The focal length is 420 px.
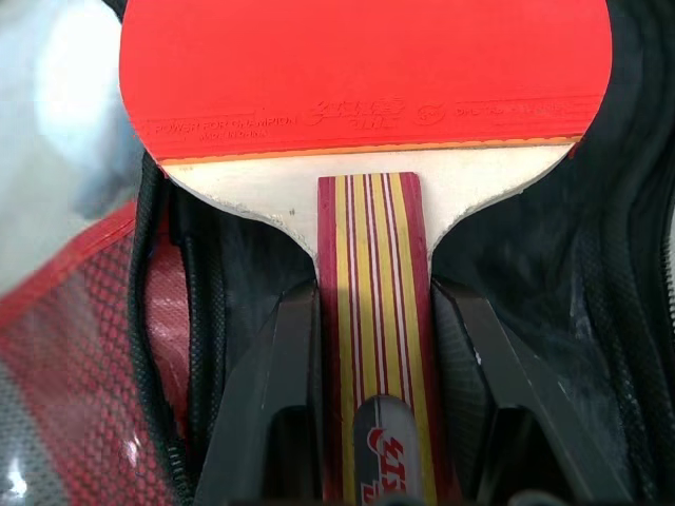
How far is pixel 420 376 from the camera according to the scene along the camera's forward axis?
77 mm

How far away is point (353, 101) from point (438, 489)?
0.292 ft

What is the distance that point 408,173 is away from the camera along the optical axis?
0.10 m

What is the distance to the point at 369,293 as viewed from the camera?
3.27 inches

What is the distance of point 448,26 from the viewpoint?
10.9cm

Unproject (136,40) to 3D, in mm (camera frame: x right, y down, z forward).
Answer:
(-53, -57, 111)

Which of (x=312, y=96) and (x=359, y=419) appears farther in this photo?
(x=312, y=96)

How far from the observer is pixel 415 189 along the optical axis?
99mm

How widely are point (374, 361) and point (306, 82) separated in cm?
7.3

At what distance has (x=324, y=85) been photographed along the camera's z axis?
109 mm

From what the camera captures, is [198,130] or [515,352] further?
[198,130]

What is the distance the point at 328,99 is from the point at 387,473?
8.7 centimetres

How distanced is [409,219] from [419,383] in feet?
0.12

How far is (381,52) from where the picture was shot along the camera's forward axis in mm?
109

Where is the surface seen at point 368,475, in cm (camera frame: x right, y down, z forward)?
(0.6, 3.8, 7.1)

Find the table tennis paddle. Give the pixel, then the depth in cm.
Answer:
(364, 74), 10.9 cm

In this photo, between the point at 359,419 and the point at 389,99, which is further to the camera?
the point at 389,99

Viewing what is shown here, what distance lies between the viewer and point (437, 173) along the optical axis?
0.341ft
